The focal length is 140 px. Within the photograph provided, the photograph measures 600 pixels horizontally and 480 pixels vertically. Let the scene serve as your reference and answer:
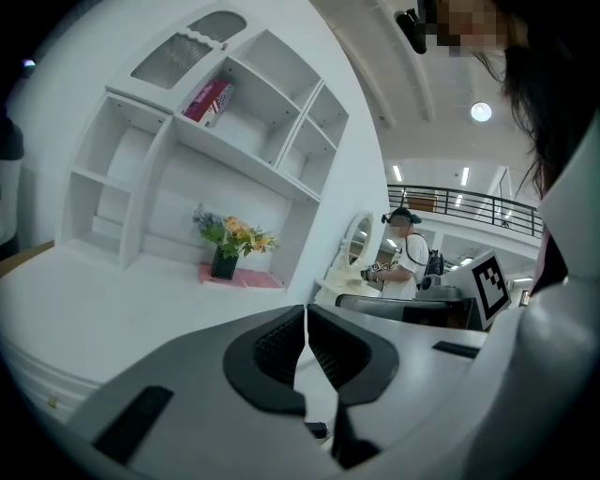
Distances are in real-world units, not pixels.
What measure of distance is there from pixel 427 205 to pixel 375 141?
10.756 feet

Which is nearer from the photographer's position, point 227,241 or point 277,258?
point 227,241

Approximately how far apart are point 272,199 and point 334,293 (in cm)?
88.0

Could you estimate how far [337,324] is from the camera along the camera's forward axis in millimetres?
74

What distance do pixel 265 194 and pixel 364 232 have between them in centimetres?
132.6

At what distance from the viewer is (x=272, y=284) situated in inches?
28.28

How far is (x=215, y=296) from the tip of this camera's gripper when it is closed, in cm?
47.0

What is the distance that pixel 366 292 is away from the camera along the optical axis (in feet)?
4.51

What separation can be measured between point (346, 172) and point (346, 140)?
306 millimetres

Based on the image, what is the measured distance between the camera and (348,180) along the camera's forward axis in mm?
1238

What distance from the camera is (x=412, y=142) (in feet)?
11.79

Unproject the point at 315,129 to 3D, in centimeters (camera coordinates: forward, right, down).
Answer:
(60.3, 6.6, -53.9)

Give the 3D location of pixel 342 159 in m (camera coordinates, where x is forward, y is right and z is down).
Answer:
(1.121, 0.353, -0.684)

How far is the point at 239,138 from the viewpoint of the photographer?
59.0cm

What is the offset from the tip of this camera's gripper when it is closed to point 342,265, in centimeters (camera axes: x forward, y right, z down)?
(131.1, 41.1, 23.4)

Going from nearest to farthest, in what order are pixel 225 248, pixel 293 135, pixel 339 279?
pixel 225 248 < pixel 293 135 < pixel 339 279

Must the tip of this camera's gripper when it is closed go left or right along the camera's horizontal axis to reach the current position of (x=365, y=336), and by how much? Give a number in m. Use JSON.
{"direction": "right", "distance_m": 0.025}

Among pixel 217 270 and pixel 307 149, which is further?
pixel 307 149

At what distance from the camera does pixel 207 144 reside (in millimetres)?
421

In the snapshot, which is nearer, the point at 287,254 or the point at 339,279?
the point at 287,254

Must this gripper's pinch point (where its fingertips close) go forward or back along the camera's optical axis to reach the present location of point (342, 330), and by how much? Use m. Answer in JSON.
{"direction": "back", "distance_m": 0.040}

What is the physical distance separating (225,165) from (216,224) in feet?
0.95

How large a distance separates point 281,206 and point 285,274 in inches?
15.74

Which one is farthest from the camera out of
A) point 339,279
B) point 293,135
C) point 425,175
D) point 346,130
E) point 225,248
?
point 425,175

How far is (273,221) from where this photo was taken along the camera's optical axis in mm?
830

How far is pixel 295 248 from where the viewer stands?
759 millimetres

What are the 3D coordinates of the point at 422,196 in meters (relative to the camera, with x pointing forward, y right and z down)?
(3.533, 3.726, -1.295)
